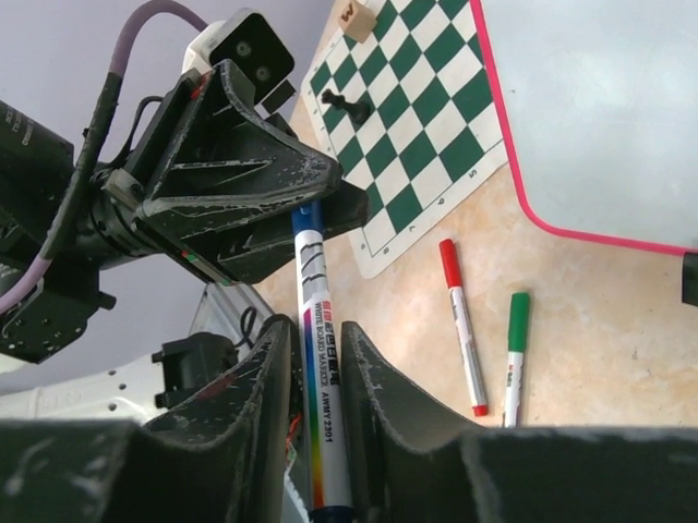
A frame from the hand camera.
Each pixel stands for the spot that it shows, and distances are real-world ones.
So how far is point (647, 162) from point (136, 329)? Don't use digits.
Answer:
twenty-eight inches
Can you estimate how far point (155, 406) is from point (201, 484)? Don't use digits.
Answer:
sixteen inches
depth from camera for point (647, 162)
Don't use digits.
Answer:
ten inches
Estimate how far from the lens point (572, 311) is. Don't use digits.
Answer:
twelve inches
